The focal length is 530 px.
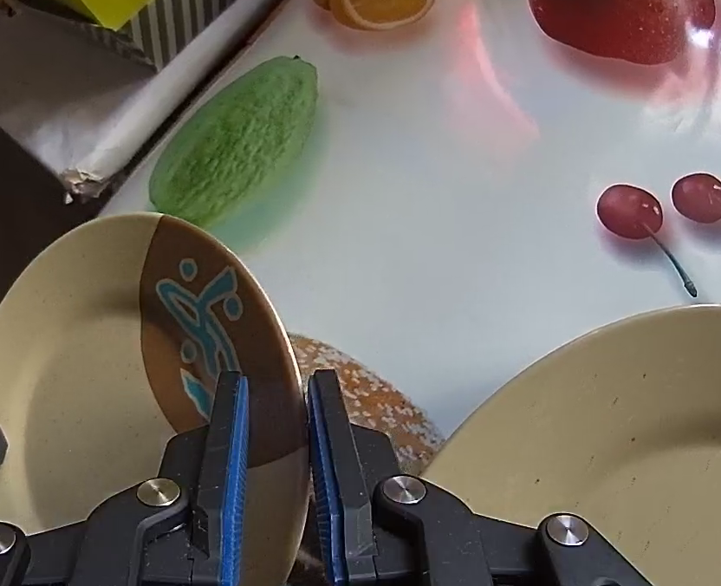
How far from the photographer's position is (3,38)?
44.9 centimetres

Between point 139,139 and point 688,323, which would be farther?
point 139,139

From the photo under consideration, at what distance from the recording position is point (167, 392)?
0.472 feet

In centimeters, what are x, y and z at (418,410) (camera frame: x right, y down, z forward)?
(1.6, 3.2, 14.3)

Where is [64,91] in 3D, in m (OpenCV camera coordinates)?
(-0.202, -0.139, 0.308)

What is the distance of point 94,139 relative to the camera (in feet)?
0.855

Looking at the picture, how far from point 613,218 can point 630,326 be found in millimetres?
45

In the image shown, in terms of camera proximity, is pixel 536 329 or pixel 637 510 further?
pixel 536 329

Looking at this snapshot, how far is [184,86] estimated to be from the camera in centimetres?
27.2

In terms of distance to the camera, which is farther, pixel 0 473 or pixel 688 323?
pixel 0 473

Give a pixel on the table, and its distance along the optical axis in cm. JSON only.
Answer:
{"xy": [444, 146], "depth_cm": 17.6}

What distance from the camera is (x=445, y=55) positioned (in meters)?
0.193

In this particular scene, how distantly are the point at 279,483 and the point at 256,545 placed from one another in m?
0.016

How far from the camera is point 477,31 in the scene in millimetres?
192

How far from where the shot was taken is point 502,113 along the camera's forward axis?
17.3cm

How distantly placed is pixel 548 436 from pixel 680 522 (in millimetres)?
42

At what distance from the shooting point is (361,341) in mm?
158

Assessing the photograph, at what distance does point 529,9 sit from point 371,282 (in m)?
0.133
